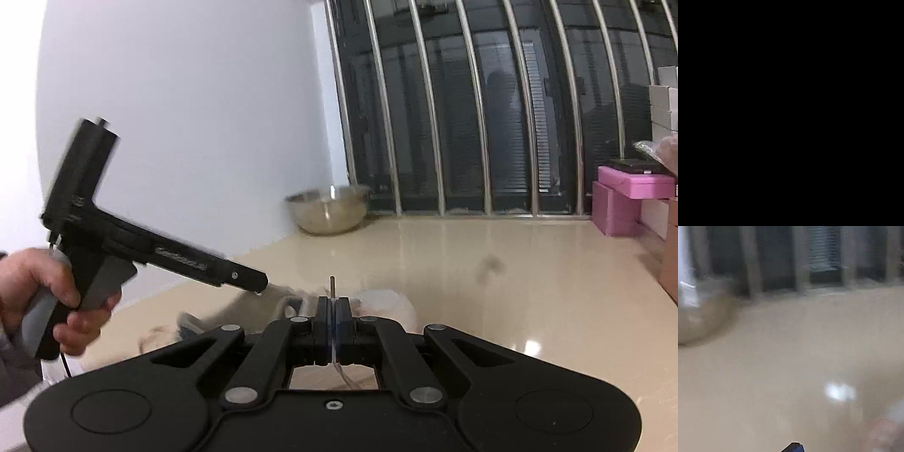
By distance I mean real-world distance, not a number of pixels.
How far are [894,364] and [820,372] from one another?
0.115 meters

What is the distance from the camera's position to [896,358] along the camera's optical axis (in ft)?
1.389

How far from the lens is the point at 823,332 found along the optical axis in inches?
21.59

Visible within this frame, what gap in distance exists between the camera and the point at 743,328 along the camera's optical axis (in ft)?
2.055

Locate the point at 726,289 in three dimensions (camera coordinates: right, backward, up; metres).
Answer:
(-0.148, -0.612, 0.111)

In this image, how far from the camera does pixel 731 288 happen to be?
63.7 centimetres

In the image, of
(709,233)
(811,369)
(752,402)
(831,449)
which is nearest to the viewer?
(831,449)

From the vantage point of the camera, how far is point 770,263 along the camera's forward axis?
2.498ft

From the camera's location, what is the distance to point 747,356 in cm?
50.2

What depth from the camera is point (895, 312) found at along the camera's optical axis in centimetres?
59.9

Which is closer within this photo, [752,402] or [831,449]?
[831,449]

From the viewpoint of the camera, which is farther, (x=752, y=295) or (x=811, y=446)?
(x=752, y=295)

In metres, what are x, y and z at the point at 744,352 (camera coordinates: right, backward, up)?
(-0.087, -0.519, -0.023)

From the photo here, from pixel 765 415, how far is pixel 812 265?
0.525m

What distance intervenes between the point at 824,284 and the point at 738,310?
0.817ft

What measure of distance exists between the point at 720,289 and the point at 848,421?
0.414 m

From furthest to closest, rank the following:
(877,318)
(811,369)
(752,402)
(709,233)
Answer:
(709,233) > (877,318) > (811,369) > (752,402)

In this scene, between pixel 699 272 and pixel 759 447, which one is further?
pixel 699 272

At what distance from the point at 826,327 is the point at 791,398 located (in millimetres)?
230

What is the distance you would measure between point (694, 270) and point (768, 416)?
0.580m

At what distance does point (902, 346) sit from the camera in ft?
1.503

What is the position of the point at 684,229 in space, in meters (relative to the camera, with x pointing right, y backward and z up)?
(-0.326, -0.741, 0.320)

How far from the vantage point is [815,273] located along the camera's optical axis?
780 millimetres
